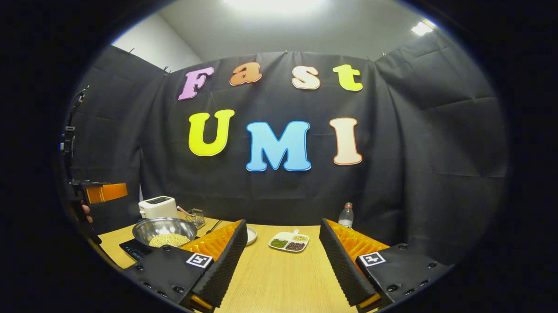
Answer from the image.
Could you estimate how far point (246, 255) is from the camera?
18.0 inches
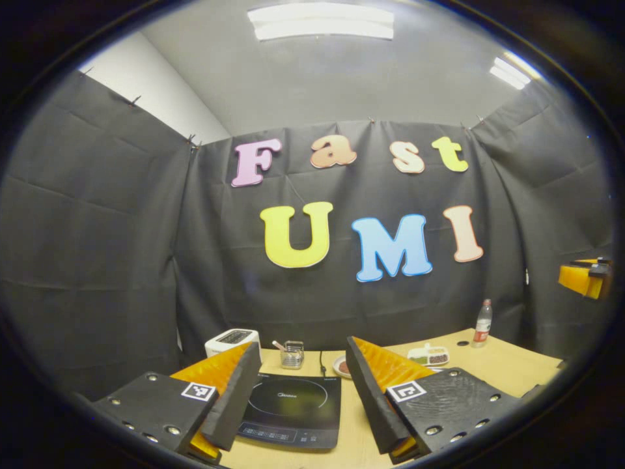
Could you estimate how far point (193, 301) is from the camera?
35.7 inches
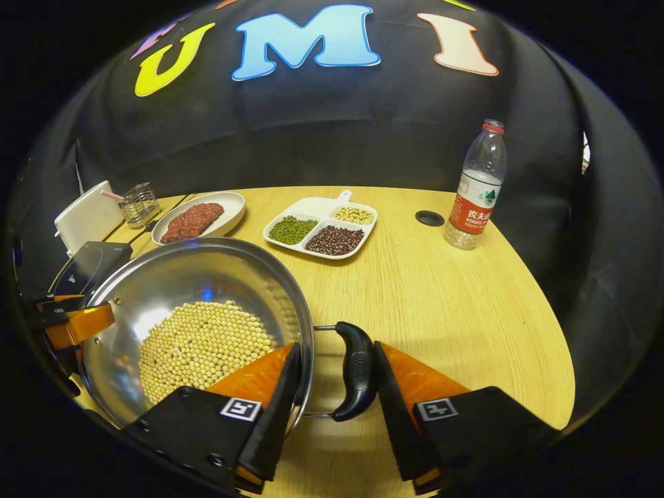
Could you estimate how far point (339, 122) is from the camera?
16.8 inches
